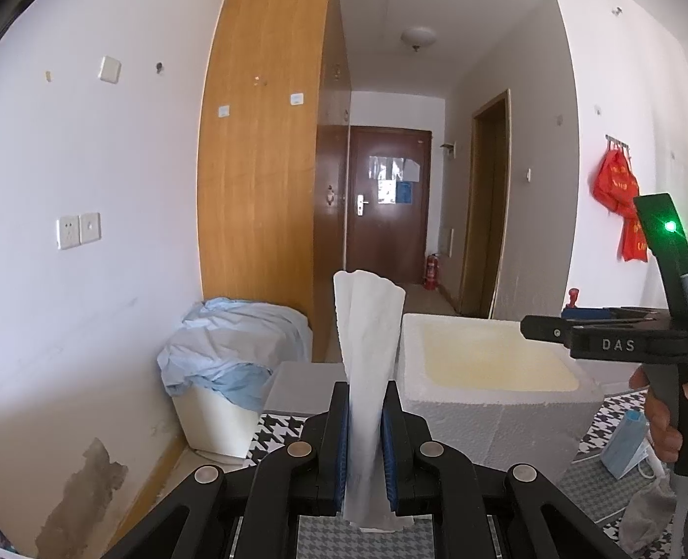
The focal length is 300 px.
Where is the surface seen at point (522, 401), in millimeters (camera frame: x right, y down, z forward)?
(129, 86, 180)

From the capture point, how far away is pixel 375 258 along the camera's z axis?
3.901m

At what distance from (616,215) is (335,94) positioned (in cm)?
188.7

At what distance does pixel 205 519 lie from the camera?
43mm

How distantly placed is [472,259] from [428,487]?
2946mm

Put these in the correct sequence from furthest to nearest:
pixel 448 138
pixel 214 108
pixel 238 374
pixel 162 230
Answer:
pixel 448 138
pixel 214 108
pixel 162 230
pixel 238 374

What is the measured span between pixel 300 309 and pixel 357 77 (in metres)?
2.908

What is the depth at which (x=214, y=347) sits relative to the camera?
107.0cm

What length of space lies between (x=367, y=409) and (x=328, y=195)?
1.838 m

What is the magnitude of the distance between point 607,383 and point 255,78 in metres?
1.696

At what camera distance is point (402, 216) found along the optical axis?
3.758 meters

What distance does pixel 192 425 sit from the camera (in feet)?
3.504

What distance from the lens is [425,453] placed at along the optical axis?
0.066m

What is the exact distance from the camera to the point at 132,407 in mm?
837

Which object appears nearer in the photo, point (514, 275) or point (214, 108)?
point (214, 108)

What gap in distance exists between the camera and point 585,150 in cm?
105.6

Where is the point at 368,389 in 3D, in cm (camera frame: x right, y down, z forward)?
(0.9, 4.0, 10.5)

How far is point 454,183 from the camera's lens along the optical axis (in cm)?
314.1

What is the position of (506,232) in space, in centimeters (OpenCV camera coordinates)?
(114.8, -35.8, 193.6)

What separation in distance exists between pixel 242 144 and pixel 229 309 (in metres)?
0.780

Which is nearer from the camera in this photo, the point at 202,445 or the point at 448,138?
the point at 202,445

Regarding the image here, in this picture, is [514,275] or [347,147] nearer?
[514,275]

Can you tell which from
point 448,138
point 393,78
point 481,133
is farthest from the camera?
point 448,138
